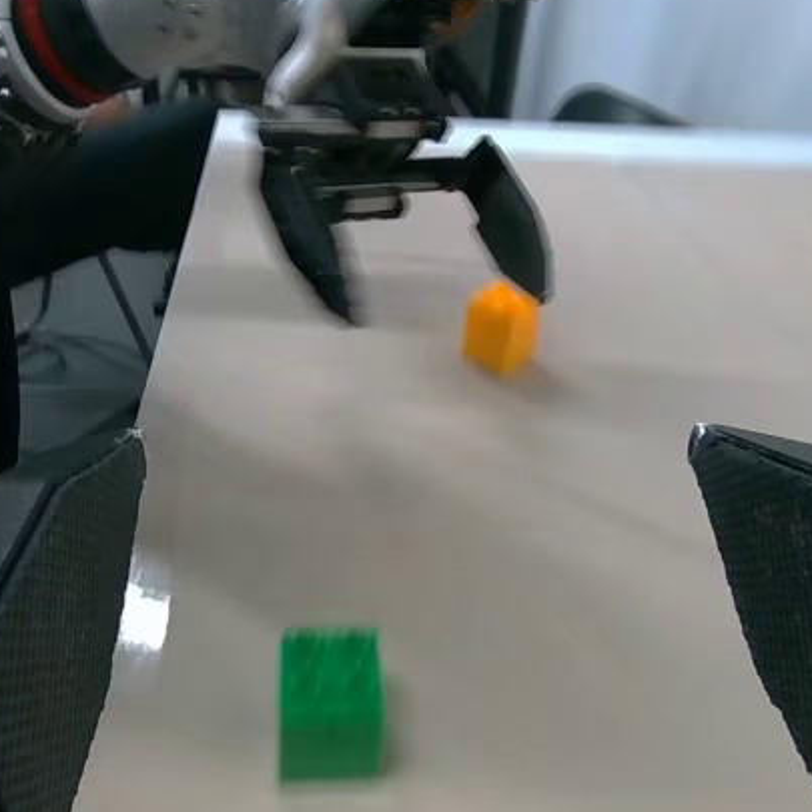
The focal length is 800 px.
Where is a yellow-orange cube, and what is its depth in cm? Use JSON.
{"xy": [500, 339], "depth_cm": 42.3}
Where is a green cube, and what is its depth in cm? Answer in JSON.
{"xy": [329, 666], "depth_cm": 22.4}
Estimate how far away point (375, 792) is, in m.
0.239
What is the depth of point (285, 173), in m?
0.304
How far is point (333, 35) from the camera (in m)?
0.287
